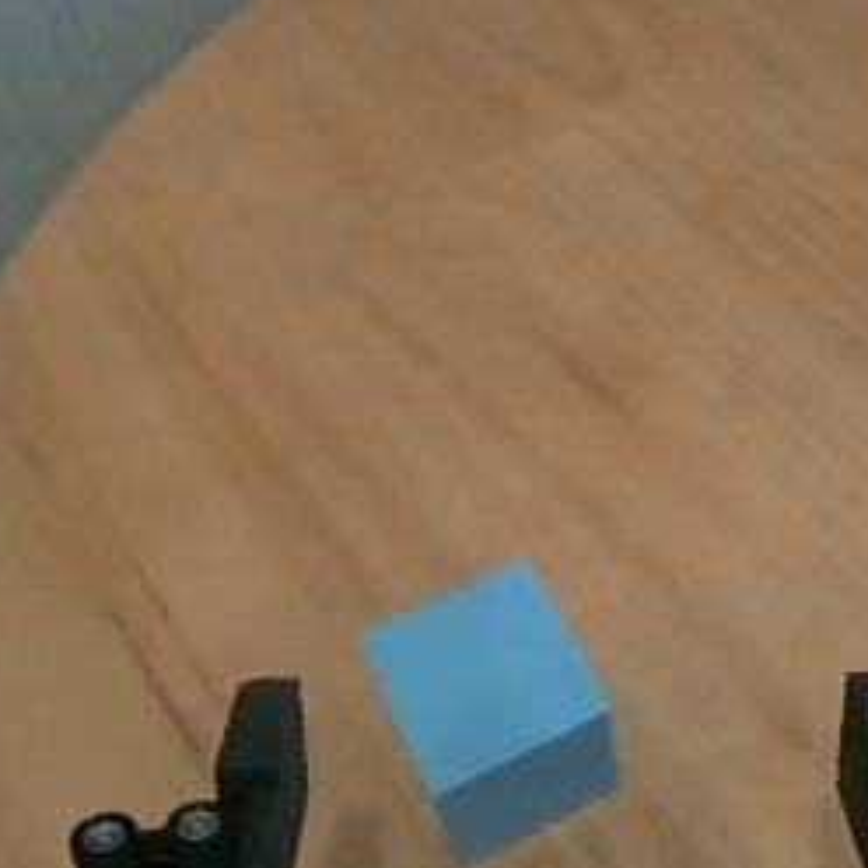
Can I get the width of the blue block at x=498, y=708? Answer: 0.030 m
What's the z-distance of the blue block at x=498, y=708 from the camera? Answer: 0.206 m
